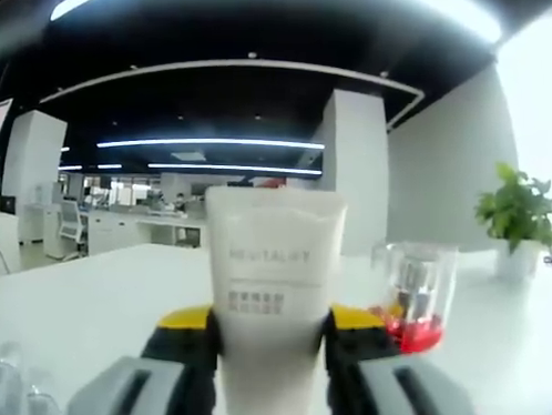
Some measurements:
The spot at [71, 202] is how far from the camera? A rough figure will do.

The camera is 2.1m from the spot at [71, 202].

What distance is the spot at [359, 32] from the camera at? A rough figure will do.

Roughly 1.7m from the viewpoint.

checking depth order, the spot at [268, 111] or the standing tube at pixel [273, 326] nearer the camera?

The closer one is the standing tube at pixel [273, 326].

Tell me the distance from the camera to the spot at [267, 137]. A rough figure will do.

The spot at [267, 137] sits about 4.4m away.

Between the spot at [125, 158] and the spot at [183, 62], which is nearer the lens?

The closer one is the spot at [183, 62].

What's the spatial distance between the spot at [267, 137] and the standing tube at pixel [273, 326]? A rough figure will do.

They're about 4.5m apart.

